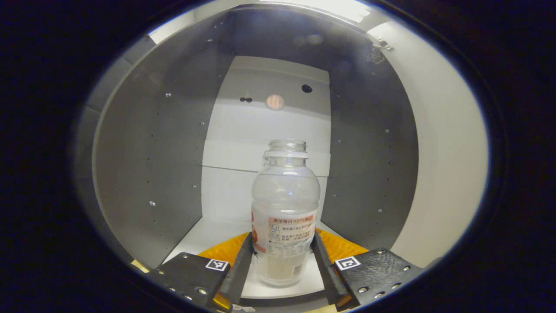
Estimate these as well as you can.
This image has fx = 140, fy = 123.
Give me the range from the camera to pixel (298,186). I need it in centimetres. 10.2 centimetres
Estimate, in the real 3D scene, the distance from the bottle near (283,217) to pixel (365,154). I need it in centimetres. 25.9 centimetres
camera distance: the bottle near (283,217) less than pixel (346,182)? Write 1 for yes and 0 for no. 1
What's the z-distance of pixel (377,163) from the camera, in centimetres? 22.3 centimetres
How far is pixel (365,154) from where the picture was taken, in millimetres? 262 millimetres
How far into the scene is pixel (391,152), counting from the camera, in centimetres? 18.9 centimetres
